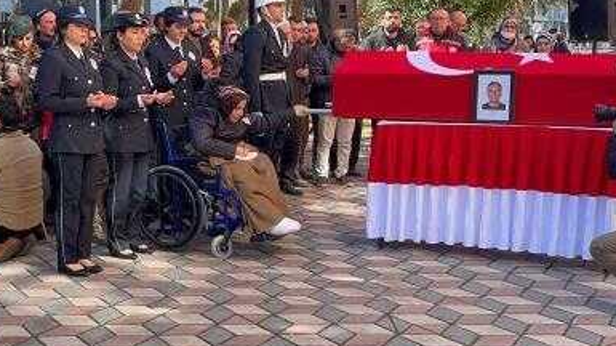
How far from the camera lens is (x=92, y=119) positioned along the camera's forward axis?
5.83 m

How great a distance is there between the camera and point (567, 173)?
649 centimetres

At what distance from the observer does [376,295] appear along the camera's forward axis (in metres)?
5.76

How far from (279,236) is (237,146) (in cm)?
71

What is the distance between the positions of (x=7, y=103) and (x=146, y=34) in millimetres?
1048

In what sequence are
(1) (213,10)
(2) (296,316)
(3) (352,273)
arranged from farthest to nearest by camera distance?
1. (1) (213,10)
2. (3) (352,273)
3. (2) (296,316)

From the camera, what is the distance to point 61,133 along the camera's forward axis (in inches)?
227

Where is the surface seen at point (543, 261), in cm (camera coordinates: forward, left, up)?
(676, -164, -62)

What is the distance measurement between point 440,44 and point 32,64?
4.16 meters

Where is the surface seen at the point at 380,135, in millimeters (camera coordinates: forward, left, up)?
(6941, -518, 272)

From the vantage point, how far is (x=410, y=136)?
687 centimetres

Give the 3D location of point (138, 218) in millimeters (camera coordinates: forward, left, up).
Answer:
(6751, 1219, -328)

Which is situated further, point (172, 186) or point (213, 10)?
point (213, 10)

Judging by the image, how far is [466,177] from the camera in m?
6.78

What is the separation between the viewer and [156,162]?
724 cm

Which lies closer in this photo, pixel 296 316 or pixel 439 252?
pixel 296 316

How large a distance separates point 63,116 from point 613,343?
3394 millimetres

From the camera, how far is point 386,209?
275 inches

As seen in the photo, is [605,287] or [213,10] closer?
[605,287]

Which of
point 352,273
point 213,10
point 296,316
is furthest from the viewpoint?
point 213,10

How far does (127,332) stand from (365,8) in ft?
82.6

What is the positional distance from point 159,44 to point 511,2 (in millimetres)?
19838

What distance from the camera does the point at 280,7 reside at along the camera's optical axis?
316 inches
